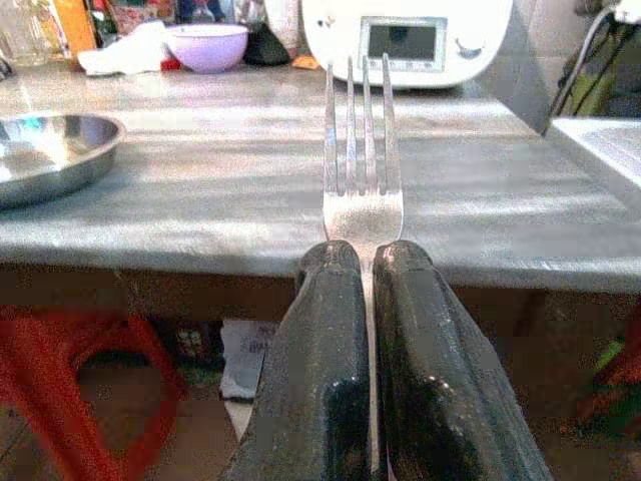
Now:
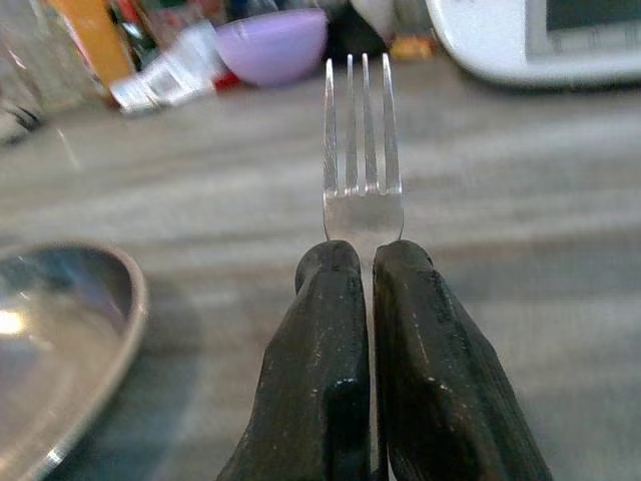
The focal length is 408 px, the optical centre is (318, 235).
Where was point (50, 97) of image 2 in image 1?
[19, 57]
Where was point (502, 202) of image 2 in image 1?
[316, 129]
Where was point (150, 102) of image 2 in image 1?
[109, 69]
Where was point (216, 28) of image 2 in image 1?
[167, 26]
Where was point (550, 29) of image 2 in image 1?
[370, 55]
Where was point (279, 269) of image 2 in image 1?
[195, 142]
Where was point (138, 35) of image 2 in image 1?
[104, 22]
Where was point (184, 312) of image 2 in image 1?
[143, 151]
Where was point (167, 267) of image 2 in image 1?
[132, 138]
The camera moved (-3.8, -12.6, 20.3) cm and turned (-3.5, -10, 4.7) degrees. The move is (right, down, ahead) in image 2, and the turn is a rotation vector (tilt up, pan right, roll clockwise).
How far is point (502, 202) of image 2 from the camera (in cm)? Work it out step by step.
Match in image 1: (316, 129)
Lens distortion: small
Without the rotation = (316, 129) rotated by (3.5, 10, -4.7) degrees = (378, 98)
Disparity in x = 378 - 502 = -124 px
Pixels from centre = 378 - 318 = 60 px
Depth = (focal length * move right - pixels from centre * move ahead) / disparity = (408 * (-3.8) - 60 * 20.3) / (-124) = (-1550.4 - 1218) / (-124) = -2768.4 / (-124) = 22.3 cm
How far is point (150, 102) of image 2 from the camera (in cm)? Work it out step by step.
Match in image 1: (109, 69)
Lens distortion: small
Without the rotation = (109, 69) rotated by (3.5, 10, -4.7) degrees = (175, 67)
Disparity in y = 67 - 102 = -35 px
Pixels from centre = 67 - 235 = -168 px
Depth = (focal length * move down - pixels from centre * move ahead) / disparity = (408 * (-12.6) - (-168) * 20.3) / (-35) = (-5140.8 - (-3410.4)) / (-35) = -1730.4 / (-35) = 49.4 cm
